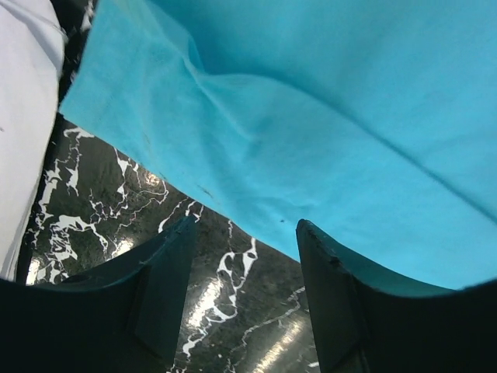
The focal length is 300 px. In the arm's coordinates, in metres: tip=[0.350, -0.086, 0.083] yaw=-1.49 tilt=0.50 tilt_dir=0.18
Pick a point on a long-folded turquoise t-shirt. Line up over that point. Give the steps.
Long-folded turquoise t-shirt: at (340, 114)
Going straight down, the gripper lands at: (252, 183)
Offset right in the image ≈ 0.054 m
Offset up in the image ≈ 0.049 m
Image right, in the arm's axes = (cos(yaw), sin(yaw)) = (cos(-1.49), sin(-1.49)) = (0.081, -0.997)
Image up, in the arm's axes = (-sin(yaw), cos(yaw)) = (0.997, 0.081)
Move = offset right * image right + offset up * image up = 0.054 * (0.081, -0.997) + 0.049 * (0.997, 0.081) = (0.053, -0.050) m
New position = tip + move = (0.350, -0.086) + (0.053, -0.050) = (0.403, -0.136) m
Length of the move = sqrt(0.053^2 + (-0.050)^2) = 0.073 m
Already lined up (within 0.02 m)? 0.073 >= 0.02, so no
